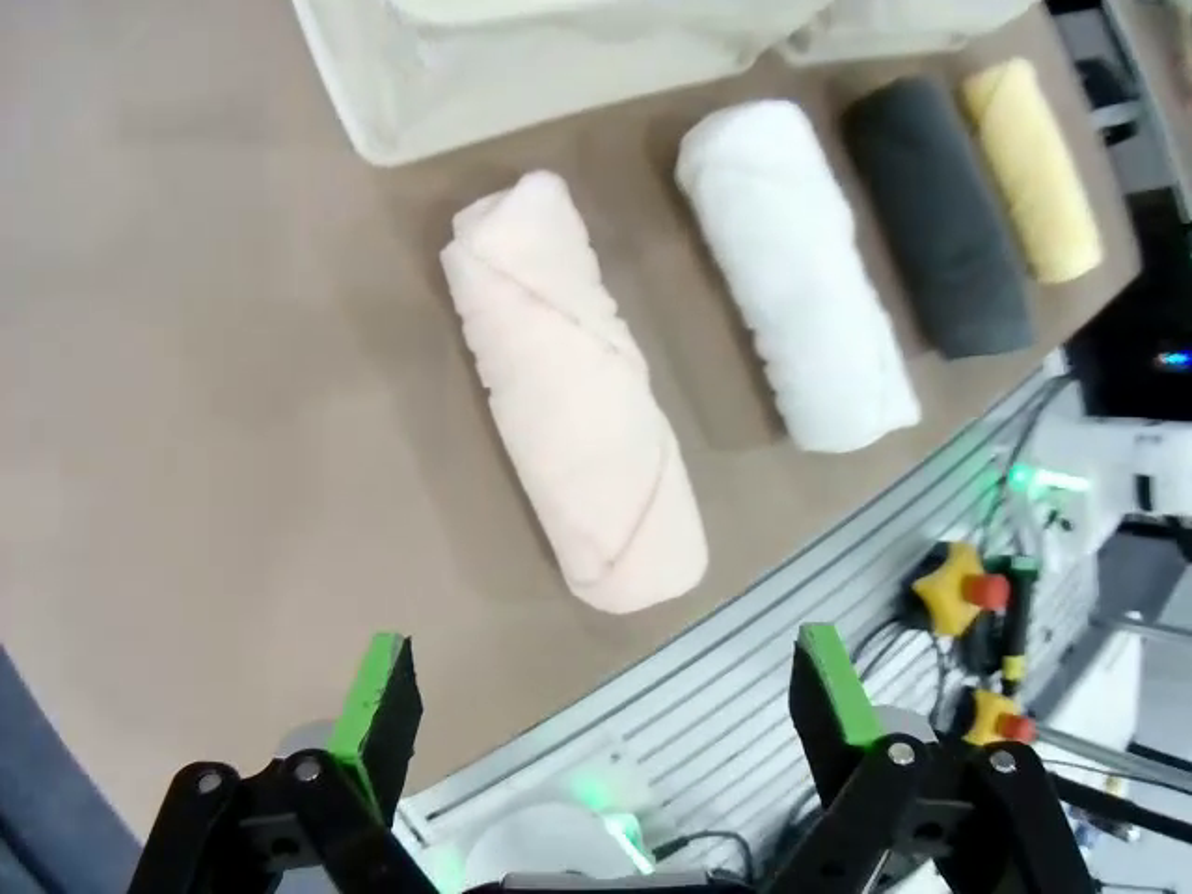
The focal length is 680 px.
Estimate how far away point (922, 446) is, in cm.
48.5
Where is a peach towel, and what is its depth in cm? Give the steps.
Pixel: (572, 390)
Endpoints: (491, 196), (654, 604)
Apparent size = √((654 − 491)² + (604 − 196)²) = 439 px
Real size ≈ 21.0 cm
Depth = focal length × real size ÷ apparent size = 680 × 21.0 ÷ 439 = 32.5 cm
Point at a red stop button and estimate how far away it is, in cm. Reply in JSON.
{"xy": [960, 589], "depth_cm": 63.6}
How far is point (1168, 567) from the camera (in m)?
2.292
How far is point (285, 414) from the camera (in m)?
0.316
